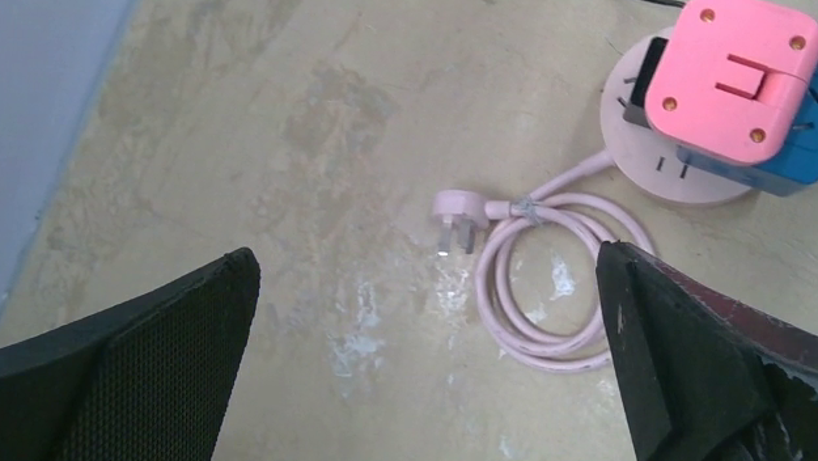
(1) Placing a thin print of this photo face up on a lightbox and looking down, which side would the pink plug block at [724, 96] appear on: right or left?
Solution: right
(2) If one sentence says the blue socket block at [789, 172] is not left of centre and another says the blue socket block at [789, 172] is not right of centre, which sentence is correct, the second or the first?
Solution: the first
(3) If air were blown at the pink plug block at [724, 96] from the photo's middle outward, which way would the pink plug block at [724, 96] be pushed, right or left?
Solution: right
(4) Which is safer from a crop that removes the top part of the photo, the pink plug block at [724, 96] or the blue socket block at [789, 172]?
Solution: the blue socket block
